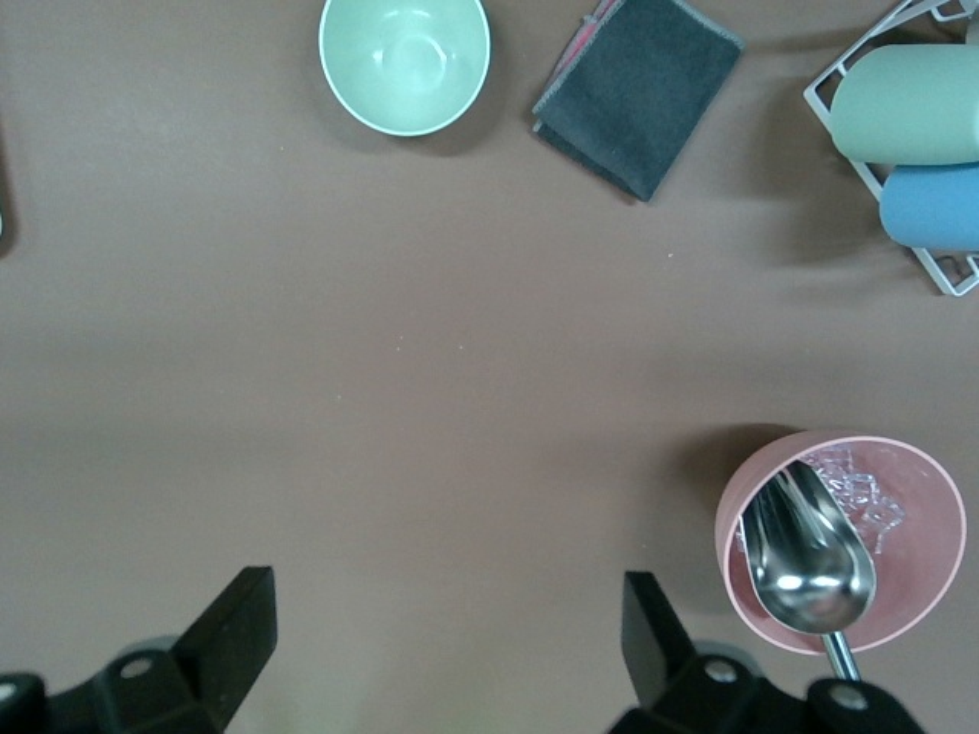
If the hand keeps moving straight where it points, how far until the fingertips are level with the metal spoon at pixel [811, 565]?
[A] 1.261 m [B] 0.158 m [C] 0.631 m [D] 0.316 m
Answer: D
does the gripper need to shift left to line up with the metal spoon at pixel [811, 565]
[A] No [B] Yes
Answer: A
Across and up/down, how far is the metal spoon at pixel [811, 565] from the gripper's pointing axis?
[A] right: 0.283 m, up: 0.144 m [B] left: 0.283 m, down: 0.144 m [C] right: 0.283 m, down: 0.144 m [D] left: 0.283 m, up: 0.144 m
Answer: C
